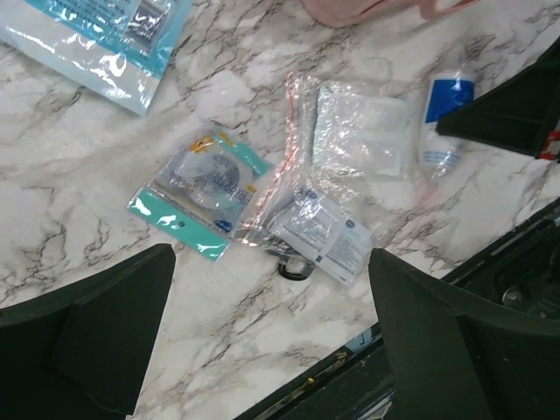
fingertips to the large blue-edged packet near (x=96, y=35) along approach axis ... 13.5 centimetres.
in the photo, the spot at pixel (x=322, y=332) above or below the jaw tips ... Below.
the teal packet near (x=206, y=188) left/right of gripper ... Left.
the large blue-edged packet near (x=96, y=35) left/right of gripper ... Left.
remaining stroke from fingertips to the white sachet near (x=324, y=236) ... 9.1 centimetres.
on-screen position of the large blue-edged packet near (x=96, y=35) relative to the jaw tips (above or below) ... Above.
